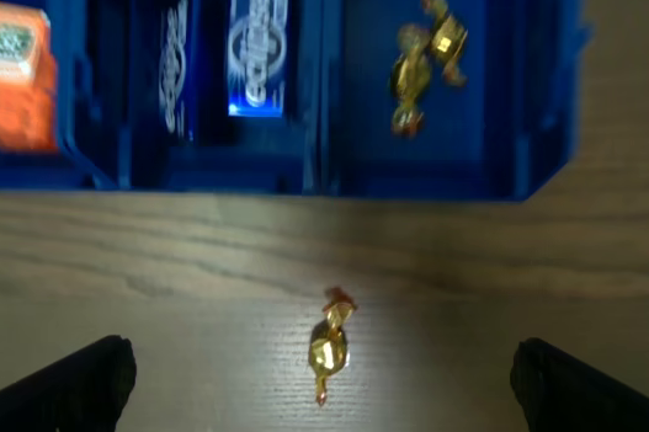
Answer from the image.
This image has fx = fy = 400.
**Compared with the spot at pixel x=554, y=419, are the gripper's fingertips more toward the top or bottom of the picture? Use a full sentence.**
The gripper's fingertips are nearer the top of the picture than the spot at pixel x=554, y=419.

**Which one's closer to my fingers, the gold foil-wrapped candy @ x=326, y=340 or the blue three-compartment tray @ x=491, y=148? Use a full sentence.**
Of the gold foil-wrapped candy @ x=326, y=340 and the blue three-compartment tray, the manipulator's fingertips sit nearer to the gold foil-wrapped candy.

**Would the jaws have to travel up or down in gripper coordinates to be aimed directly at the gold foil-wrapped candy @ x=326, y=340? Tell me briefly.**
Shift down.

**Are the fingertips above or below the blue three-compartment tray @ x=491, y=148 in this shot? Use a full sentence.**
The fingertips appear below the blue three-compartment tray @ x=491, y=148 in the shot.

